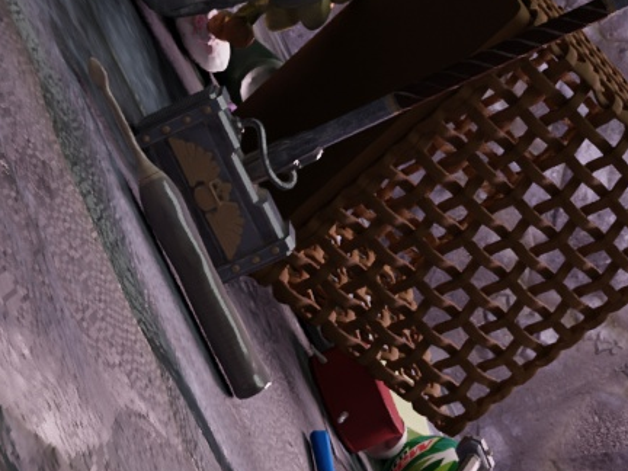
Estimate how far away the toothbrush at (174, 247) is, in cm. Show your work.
Opposite edges: (90, 60), (255, 395)
Physical size parallel to the image plane ≈ 18.6 cm
Apparent size = √((255 − 90)² + (395 − 60)²) = 373 px
Focal length ≈ 1330 px
Distance from the camera = focal length × physical size ÷ apparent size = 1330 × 18.6 ÷ 373 = 66.3 cm
